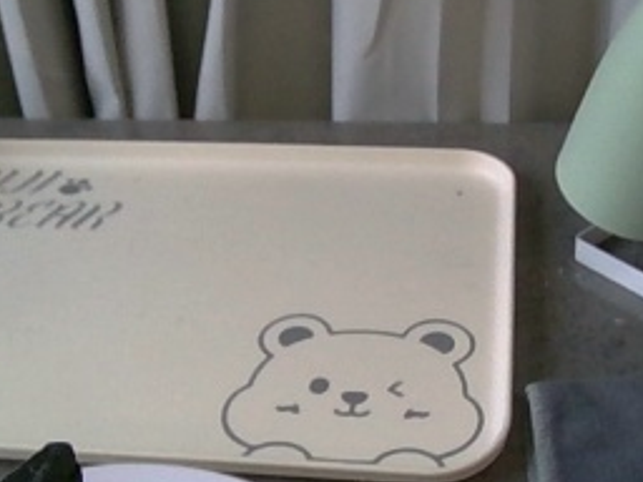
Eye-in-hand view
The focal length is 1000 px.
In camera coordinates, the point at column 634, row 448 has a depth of 0.392 metres.
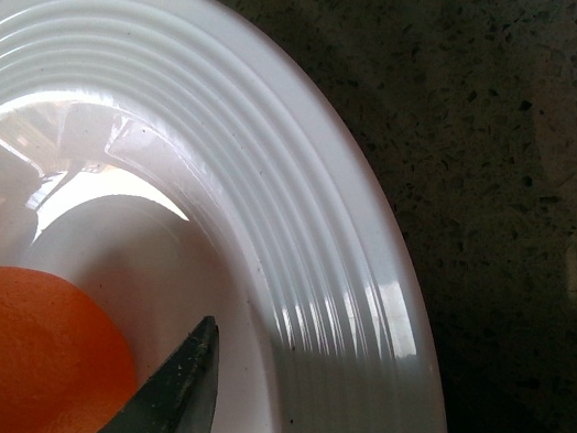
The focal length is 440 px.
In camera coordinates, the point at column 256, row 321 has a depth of 0.095 metres.
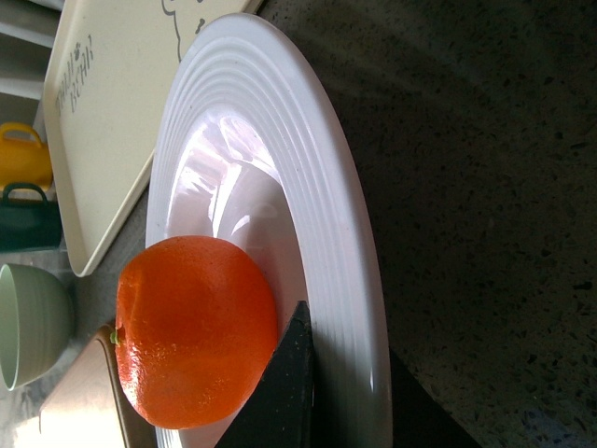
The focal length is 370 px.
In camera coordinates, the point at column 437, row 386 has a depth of 0.122 metres.
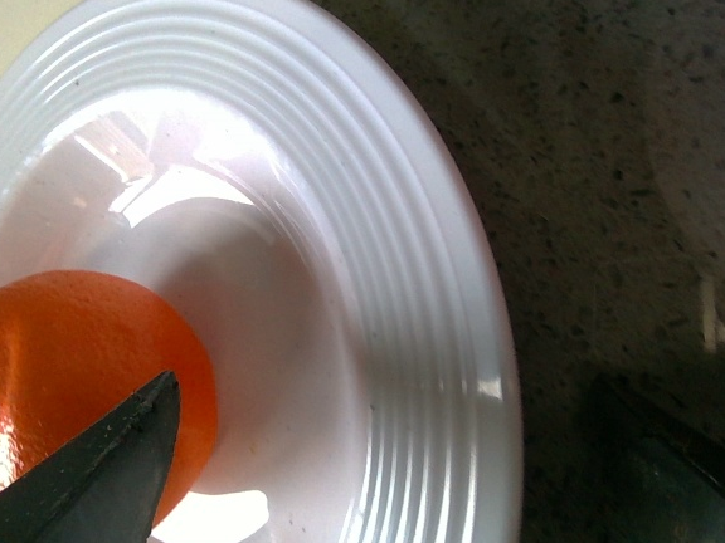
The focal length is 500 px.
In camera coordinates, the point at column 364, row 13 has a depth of 0.132 metres.
